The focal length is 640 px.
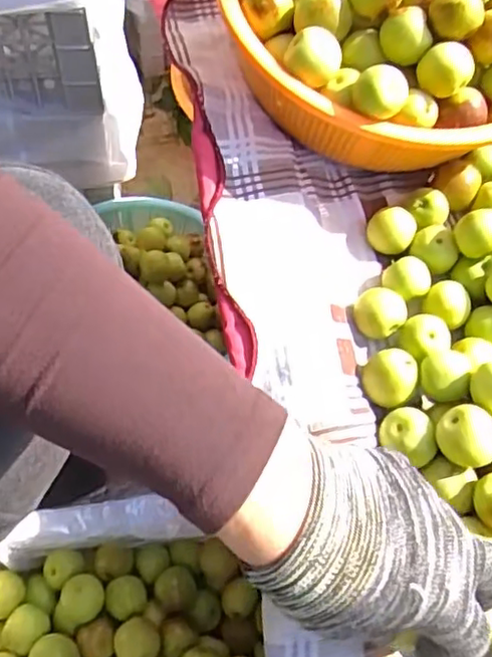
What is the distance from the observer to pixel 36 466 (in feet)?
1.354

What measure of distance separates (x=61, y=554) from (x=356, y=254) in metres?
0.340

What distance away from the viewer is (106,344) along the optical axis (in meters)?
0.268

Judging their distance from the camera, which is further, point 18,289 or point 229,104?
point 229,104

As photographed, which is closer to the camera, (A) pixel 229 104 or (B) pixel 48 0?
(A) pixel 229 104

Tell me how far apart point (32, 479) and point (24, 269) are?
20.1 centimetres

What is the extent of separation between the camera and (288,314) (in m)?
0.406

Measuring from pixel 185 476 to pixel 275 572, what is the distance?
5.3 cm

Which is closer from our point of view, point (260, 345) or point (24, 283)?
point (24, 283)

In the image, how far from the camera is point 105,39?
63.5 centimetres

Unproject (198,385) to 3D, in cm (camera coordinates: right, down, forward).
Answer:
(-2.0, 2.3, 27.4)

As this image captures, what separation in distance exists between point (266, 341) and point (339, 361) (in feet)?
0.152

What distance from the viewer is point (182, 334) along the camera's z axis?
0.285 metres

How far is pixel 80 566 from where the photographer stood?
0.541m

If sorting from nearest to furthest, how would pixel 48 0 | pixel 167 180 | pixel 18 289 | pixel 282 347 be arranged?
pixel 18 289 < pixel 282 347 < pixel 48 0 < pixel 167 180

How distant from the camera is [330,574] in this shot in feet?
0.883

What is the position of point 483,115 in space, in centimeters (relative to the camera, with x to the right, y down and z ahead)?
(15.7, -14.2, 42.2)

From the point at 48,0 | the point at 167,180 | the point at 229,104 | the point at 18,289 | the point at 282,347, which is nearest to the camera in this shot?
the point at 18,289

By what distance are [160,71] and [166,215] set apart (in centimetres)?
33.8

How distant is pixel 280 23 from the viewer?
0.420 m

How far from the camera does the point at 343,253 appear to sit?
45.5cm

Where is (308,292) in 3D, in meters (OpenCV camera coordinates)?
(0.040, -0.023, 0.412)

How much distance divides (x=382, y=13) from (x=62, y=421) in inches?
12.60
